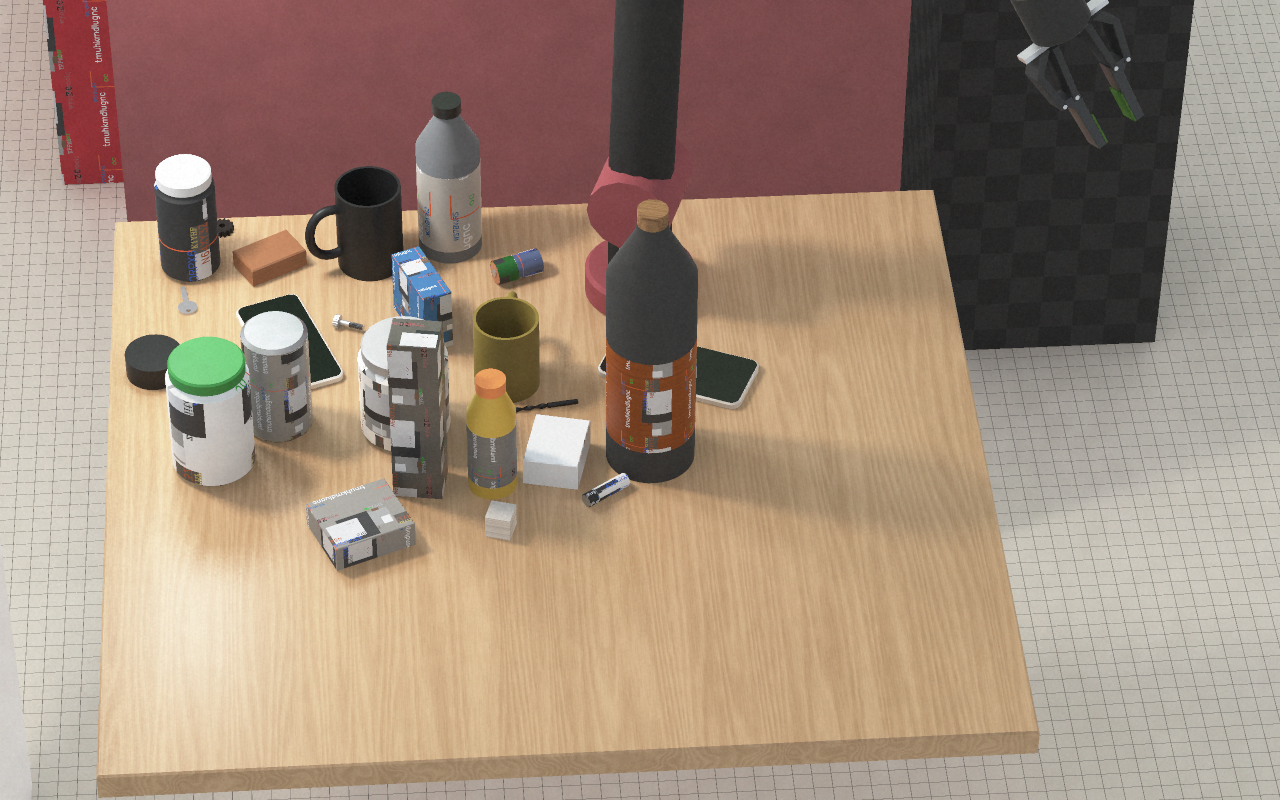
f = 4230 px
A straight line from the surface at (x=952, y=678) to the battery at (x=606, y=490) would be 1.3 ft long.
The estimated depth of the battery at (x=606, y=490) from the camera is 13.5 ft.
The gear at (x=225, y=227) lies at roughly 14.6 ft from the camera.
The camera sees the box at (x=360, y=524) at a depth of 13.3 ft.
